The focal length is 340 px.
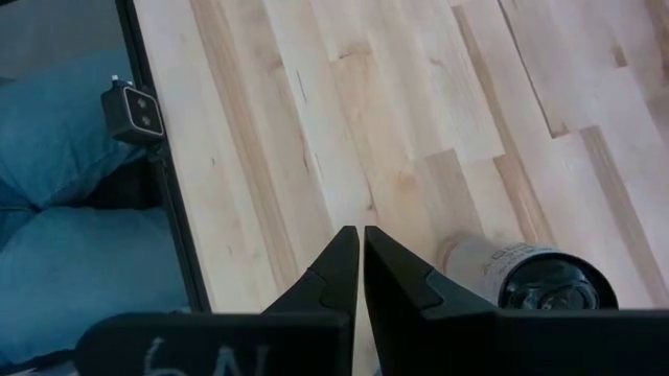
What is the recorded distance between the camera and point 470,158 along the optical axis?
12.70 inches

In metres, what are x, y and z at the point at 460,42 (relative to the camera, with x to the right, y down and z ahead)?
(0.126, -0.141, 0.332)

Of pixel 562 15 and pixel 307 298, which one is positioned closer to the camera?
pixel 307 298

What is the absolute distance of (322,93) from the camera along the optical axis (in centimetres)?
34.4

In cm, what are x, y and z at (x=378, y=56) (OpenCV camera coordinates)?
(4.7, -12.9, 34.0)

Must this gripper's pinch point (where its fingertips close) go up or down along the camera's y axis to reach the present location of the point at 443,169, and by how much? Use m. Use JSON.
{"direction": "up", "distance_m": 0.034}

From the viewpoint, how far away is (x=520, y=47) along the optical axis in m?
0.325

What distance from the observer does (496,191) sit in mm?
317

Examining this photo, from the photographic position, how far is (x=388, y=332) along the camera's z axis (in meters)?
0.076

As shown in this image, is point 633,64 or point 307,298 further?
point 633,64

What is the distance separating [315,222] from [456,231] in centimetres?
13.4

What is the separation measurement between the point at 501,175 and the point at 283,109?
0.221 meters

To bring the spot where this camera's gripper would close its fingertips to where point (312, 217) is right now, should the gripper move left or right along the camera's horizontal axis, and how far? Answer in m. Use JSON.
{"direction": "left", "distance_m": 0.030}

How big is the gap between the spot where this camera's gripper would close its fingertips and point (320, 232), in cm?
22.7

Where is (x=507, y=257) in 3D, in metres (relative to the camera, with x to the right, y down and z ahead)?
(0.094, 0.039, 0.181)

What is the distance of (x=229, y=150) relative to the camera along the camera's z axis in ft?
1.149

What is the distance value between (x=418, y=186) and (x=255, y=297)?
0.632 feet

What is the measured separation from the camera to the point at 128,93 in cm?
31.3

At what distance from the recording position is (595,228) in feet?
1.000

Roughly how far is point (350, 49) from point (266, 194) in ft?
0.558

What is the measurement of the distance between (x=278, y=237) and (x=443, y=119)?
0.198 meters

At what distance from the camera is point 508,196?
1.036 ft

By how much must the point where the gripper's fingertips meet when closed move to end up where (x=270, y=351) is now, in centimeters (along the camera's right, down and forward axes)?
(-1.7, 0.0, -7.2)

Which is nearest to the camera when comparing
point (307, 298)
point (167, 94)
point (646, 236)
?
point (307, 298)

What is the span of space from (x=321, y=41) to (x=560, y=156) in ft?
0.842

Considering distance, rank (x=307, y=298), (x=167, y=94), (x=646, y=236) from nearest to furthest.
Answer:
(x=307, y=298) < (x=646, y=236) < (x=167, y=94)
